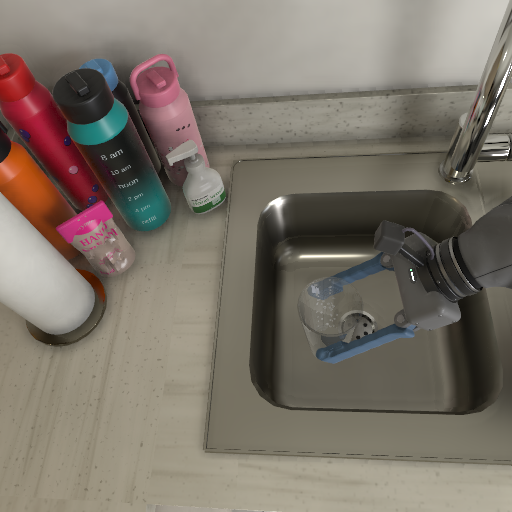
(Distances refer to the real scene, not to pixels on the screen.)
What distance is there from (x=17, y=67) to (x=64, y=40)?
0.459 ft

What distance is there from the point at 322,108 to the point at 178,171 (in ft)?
0.874

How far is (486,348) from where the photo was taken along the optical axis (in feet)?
2.152

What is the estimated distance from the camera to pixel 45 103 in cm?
64.8

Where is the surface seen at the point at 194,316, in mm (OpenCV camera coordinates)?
(-94, 93, 709)

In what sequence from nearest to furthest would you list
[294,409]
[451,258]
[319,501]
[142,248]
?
1. [451,258]
2. [319,501]
3. [294,409]
4. [142,248]

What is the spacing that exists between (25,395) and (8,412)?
3.1 centimetres

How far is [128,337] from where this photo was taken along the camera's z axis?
70.5 cm

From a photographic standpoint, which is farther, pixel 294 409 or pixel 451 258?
pixel 294 409

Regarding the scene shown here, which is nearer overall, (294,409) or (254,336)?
(294,409)

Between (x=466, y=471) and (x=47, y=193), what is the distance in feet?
2.204

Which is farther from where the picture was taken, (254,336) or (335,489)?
(254,336)

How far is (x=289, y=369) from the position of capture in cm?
81.9

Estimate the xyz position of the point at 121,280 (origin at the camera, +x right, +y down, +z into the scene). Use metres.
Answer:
(-0.219, 0.040, 0.756)

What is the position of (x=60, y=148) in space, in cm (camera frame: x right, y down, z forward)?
(-29.6, -16.3, 70.2)

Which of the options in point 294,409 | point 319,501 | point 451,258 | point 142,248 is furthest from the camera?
point 142,248

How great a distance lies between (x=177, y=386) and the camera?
2.160 feet

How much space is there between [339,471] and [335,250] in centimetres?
44.0

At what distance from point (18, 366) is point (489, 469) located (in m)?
0.665

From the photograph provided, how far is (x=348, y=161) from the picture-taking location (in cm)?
81.7

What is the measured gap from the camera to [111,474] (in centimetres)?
61.1

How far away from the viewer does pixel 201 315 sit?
27.88 inches

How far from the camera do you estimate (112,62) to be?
74.2 centimetres
